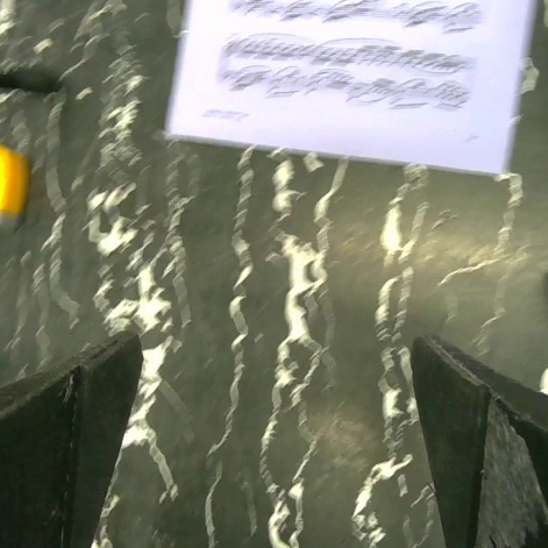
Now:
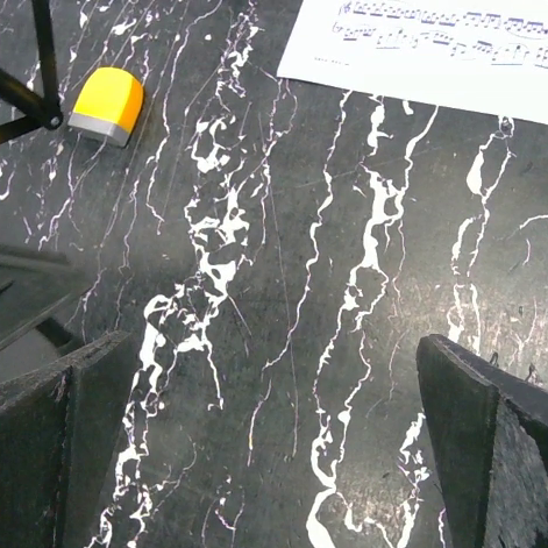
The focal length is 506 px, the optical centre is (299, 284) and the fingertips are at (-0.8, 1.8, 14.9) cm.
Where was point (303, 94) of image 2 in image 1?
[201, 153]
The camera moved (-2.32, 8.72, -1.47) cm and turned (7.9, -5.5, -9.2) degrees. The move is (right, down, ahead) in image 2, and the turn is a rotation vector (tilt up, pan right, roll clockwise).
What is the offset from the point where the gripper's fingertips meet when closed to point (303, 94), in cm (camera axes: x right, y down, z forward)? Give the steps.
Same point in image 1: (201, 153)
Lens distortion: small
Corrected for the turn = (201, 153) rotated by (-7.9, 5.5, 9.2) degrees = (268, 217)
Disparity in y = 217 - 94 = 123 px
Pixels from centre = 217 - 284 = -67 px
Depth = (focal length × move down - pixels from centre × move ahead) / disparity = (506 × 8.72 - (-67) × (-1.47)) / 123 = (4412.32 - 98.49) / 123 = 4313.83 / 123 = 35.1 cm
Right of the camera = (x - centre x) × depth / focal length = (303 - 299) × 35.1 / 506 = 0.3 cm
Down from the camera = (y - centre y) × depth / focal length = (94 - 284) × 35.1 / 506 = -13.2 cm
Offset = (right, down, depth) - fingertips = (0.3, -13.2, 35.1) - (-0.8, 1.8, 14.9) = (1.1, -15.0, 20.2) cm
Would closing now pinch that exact spot? no
